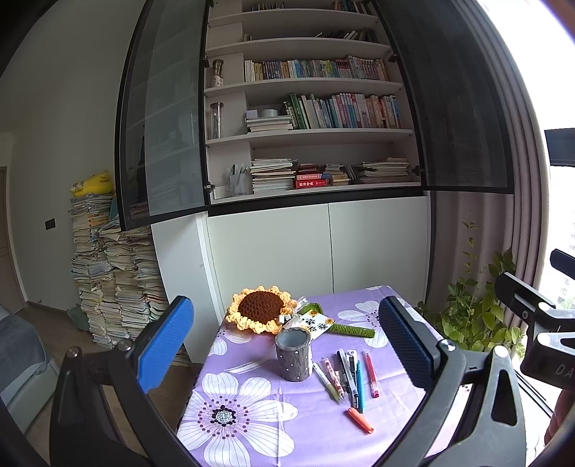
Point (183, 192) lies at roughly 68.9 cm from the camera.
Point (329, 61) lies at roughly 92.4 cm from the camera.
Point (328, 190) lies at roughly 90.5 cm from the camera.
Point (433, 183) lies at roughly 86.4 cm from the camera.
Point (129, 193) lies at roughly 40.5 cm from the camera.
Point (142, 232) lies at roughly 89.3 cm from the camera.
